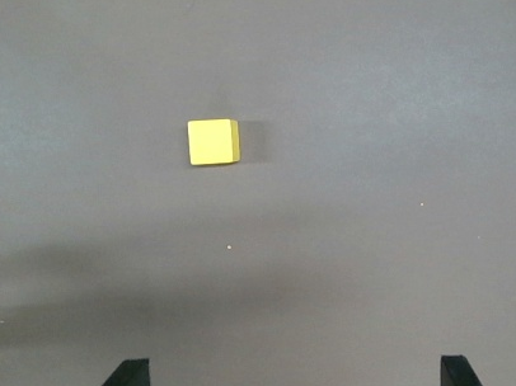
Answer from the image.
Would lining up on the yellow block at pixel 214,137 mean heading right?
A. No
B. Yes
A
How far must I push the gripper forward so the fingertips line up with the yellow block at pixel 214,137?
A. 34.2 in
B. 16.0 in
B
